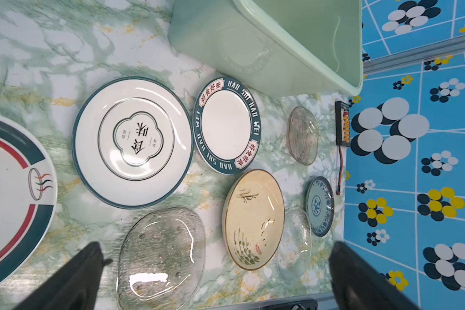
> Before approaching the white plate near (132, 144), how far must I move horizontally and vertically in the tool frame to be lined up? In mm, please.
120 millimeters to the left, 99 millimeters down
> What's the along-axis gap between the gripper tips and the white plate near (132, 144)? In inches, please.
9.4 inches
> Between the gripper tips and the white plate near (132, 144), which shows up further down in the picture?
the gripper tips
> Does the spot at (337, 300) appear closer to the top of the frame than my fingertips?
no
